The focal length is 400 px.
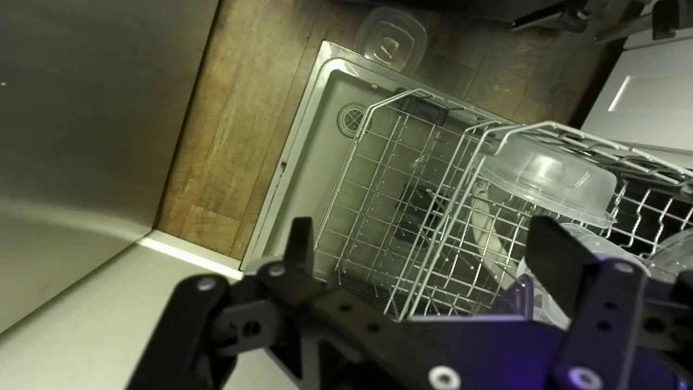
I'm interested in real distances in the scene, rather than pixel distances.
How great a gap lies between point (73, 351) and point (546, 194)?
817 millimetres

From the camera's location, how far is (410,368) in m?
0.07

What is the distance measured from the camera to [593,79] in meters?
1.06

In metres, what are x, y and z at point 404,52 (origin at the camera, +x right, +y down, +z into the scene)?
(0.150, -0.388, 1.073)

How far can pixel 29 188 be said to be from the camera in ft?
1.98

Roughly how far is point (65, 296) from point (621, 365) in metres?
1.02

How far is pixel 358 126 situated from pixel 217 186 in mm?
513

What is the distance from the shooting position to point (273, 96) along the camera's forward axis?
1.18 meters

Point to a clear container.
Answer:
(392,38)

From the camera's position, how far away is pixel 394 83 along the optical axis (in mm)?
926

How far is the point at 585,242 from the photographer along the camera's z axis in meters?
0.51

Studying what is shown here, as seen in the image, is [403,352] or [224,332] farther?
[224,332]

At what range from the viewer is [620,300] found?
0.10 metres

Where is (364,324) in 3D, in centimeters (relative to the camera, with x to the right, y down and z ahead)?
(0.3, 2.8, 8.6)

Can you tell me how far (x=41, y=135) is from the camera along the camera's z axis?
0.59 m

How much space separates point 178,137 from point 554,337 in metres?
1.25

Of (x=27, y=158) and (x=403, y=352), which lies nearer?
(x=403, y=352)

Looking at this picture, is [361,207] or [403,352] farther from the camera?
[361,207]
